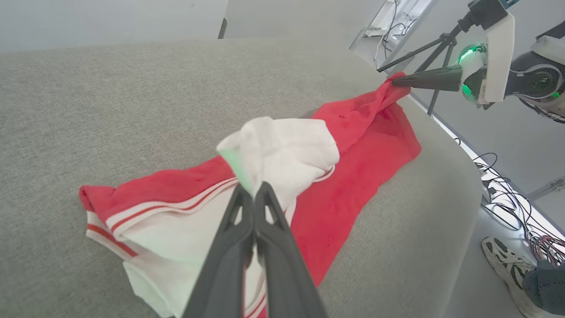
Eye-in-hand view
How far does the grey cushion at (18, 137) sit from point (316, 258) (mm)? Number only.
268
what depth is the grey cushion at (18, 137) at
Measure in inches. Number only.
7.4
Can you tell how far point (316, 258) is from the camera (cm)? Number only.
25.0
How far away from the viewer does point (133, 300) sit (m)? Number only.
0.163
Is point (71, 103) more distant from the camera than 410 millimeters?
No
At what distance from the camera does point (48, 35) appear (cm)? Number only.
41.8
